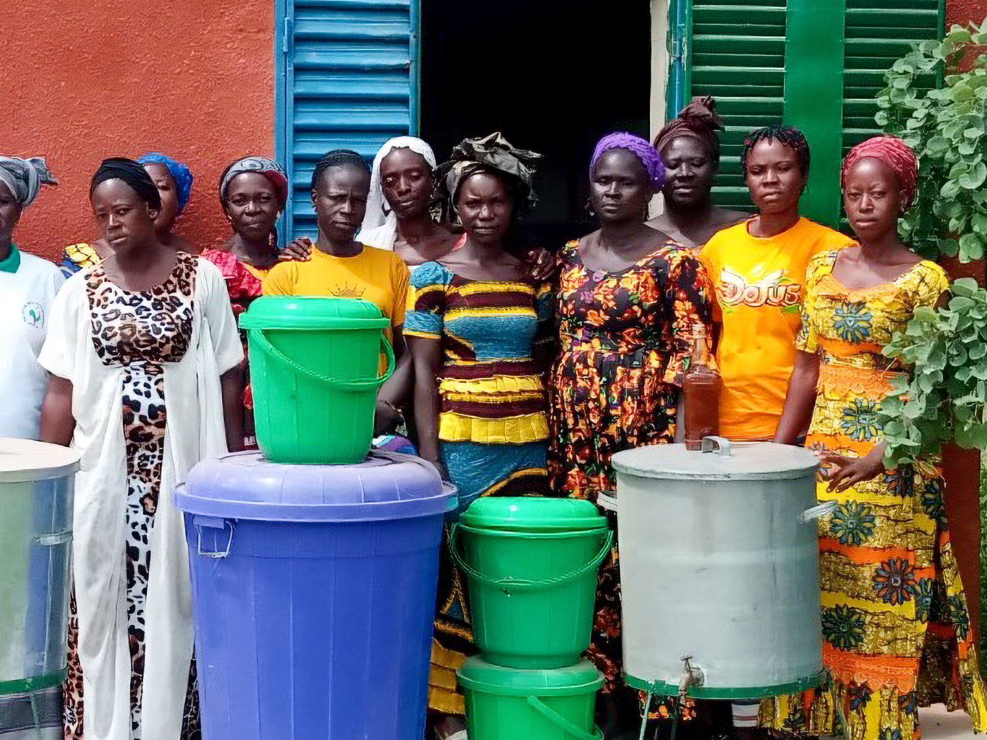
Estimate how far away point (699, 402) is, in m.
4.668
